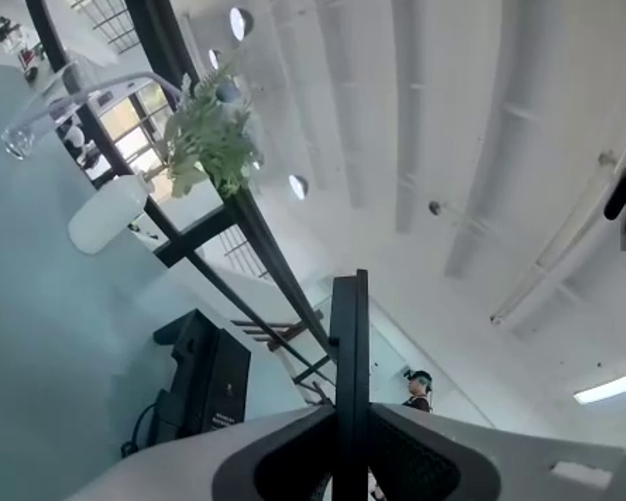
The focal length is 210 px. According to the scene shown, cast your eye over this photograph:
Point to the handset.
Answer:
(351, 356)

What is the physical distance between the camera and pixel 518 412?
5.136ft

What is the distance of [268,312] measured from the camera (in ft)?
10.269

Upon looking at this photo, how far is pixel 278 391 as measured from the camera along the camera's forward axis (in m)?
0.663

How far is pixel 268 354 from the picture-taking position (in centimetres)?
84.3

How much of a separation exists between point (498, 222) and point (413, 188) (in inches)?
60.96

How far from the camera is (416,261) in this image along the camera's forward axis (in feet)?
12.735

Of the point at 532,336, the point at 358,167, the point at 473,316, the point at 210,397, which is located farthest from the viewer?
the point at 358,167

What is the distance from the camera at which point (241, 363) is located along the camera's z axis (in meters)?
0.292

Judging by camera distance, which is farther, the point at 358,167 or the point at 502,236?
the point at 358,167

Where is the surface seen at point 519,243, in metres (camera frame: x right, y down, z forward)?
(2.568, -0.225, 1.966)

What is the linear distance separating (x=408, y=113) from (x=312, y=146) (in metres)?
2.598

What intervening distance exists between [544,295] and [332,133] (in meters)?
4.732

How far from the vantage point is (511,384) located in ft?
6.140

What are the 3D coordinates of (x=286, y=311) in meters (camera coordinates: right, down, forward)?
(-0.438, 0.961, 3.350)

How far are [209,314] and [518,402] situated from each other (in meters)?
3.889

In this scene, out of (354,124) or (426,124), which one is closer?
(426,124)

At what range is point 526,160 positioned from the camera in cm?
159.1
